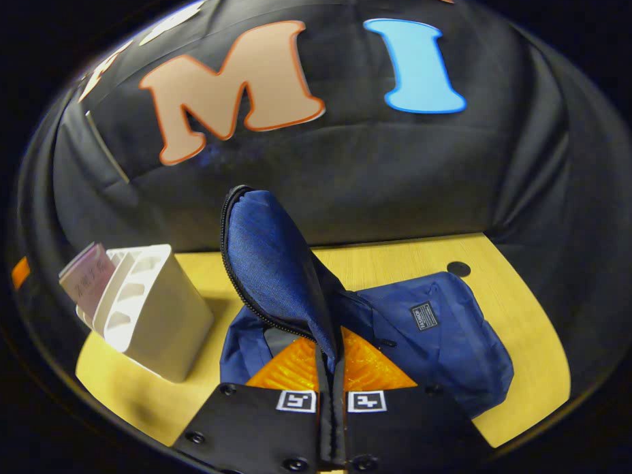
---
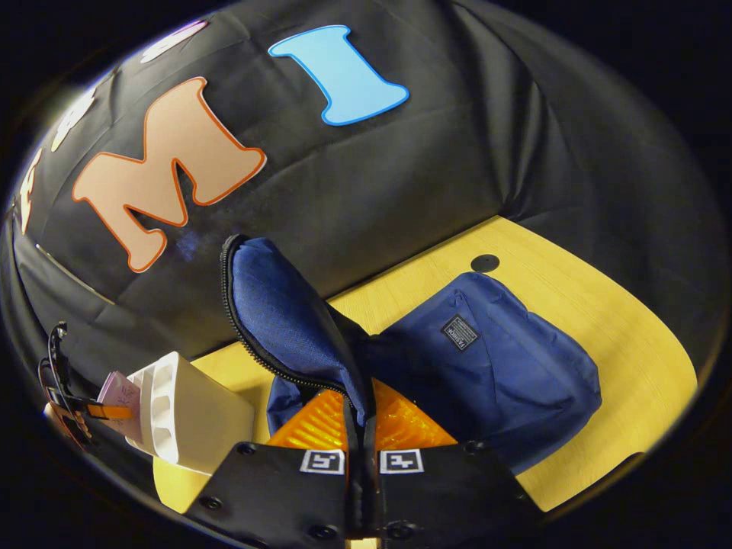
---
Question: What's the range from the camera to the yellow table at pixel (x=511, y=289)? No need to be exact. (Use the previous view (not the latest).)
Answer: 10 inches

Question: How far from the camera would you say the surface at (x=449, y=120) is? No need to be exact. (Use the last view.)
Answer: 12 inches

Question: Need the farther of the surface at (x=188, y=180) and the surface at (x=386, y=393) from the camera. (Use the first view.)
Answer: the surface at (x=188, y=180)

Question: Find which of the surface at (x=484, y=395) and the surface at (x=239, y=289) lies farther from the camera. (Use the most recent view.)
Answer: the surface at (x=484, y=395)

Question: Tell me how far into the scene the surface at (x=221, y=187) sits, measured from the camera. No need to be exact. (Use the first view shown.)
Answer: 17 inches

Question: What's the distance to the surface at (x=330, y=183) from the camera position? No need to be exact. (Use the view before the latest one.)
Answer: 15 inches

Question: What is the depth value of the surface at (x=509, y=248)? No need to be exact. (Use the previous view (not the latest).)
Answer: 15 inches

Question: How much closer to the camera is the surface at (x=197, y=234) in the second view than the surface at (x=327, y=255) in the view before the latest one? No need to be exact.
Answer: 6 inches

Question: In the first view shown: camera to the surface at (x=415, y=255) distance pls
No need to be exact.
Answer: 16 inches

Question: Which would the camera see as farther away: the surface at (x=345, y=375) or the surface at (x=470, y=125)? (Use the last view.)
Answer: the surface at (x=470, y=125)

